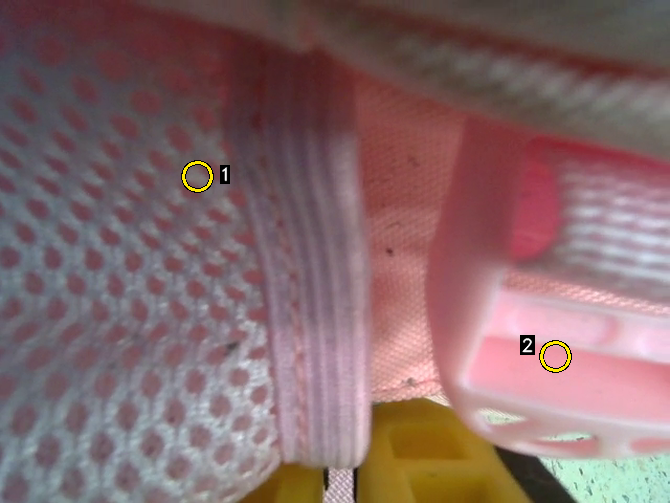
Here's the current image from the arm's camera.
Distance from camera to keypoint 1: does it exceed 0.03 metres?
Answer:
Yes
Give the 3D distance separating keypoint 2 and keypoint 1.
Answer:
0.061 metres
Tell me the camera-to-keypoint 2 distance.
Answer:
0.065 metres
